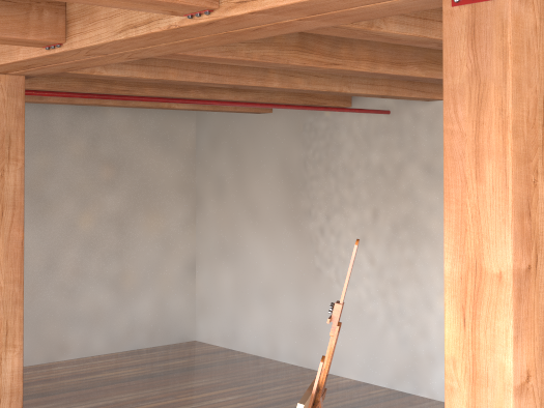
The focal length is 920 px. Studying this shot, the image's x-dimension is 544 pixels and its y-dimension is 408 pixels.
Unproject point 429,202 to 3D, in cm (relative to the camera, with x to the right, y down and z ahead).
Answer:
(166, -2, 961)

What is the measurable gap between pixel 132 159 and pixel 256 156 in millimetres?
1731

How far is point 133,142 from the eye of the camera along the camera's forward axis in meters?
12.4

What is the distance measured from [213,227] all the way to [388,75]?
6283 millimetres

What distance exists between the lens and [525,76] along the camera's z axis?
117 inches

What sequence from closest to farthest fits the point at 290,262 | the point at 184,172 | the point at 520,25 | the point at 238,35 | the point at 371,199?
the point at 520,25, the point at 238,35, the point at 371,199, the point at 290,262, the point at 184,172

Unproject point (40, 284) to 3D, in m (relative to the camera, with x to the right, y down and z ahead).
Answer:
(-2.86, 0.98, 11.69)

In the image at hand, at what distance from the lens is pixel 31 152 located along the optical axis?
37.9ft

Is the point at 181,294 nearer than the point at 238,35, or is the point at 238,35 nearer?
the point at 238,35

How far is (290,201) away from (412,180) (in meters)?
2.08

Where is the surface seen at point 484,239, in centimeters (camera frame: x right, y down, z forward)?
(71, 12, 302)

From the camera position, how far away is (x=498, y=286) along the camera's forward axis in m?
2.99

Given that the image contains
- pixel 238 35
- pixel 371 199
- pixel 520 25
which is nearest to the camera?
pixel 520 25

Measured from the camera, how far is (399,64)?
267 inches

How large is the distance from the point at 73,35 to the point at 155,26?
86 cm

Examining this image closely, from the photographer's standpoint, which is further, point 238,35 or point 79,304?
point 79,304

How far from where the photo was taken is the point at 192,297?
13076 mm

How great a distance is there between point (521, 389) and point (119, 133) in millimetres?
9834

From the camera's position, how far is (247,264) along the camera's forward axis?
12.2 m

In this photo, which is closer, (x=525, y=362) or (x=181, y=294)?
(x=525, y=362)

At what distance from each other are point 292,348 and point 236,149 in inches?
108

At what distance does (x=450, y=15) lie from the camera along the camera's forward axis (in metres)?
3.11

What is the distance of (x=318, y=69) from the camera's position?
21.2ft
